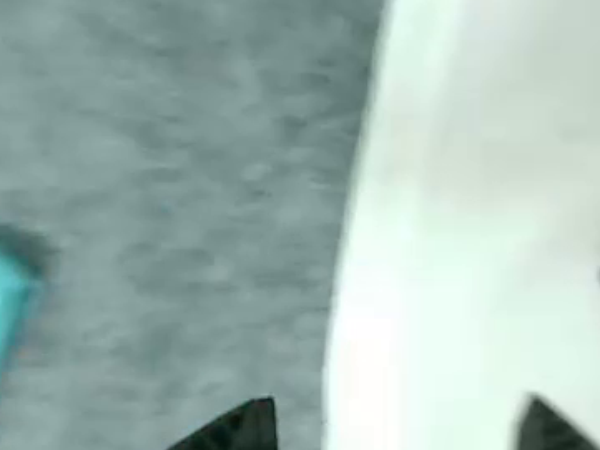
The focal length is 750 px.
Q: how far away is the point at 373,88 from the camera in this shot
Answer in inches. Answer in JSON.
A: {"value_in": 7.4}
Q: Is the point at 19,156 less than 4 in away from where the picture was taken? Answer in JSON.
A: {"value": false}
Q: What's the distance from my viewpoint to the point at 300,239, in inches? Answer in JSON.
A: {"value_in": 7.5}
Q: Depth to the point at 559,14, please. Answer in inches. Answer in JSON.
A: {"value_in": 7.3}
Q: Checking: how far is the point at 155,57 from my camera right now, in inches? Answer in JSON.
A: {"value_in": 7.4}
